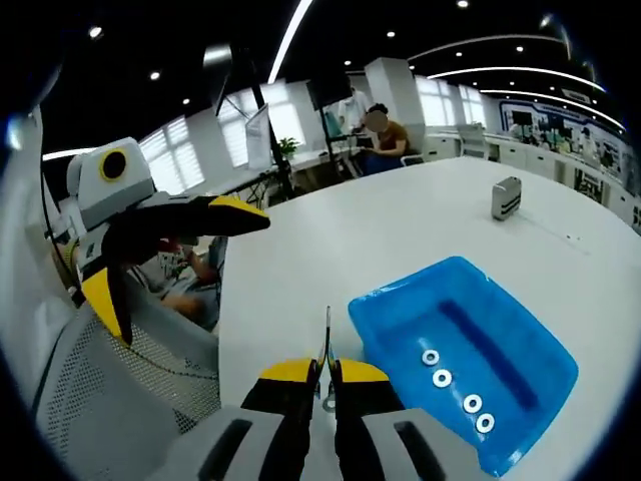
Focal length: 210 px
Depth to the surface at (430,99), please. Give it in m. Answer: roughly 3.459 metres
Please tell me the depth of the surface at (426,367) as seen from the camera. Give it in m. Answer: roughly 0.144 metres
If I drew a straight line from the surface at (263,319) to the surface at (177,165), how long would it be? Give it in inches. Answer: roughly 172.7 inches
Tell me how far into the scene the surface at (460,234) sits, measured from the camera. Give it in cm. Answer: roughly 29.3 centimetres
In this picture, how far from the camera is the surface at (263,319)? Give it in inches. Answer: roughly 9.7 inches
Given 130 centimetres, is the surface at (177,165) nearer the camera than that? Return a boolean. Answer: false
